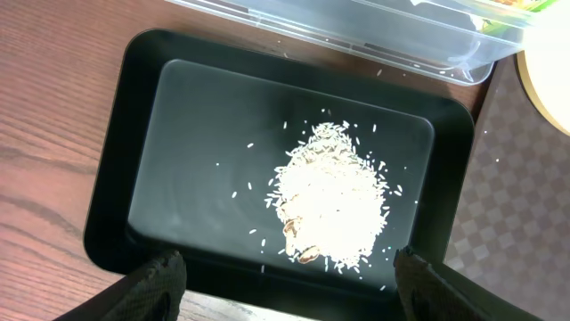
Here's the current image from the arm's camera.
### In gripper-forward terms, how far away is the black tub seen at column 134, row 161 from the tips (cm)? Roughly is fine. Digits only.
15

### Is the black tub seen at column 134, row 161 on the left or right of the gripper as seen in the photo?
left

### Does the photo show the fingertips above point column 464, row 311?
yes

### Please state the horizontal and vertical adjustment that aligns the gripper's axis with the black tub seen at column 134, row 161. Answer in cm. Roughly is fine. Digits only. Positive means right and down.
-13, 4

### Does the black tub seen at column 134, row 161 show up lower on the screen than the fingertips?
no

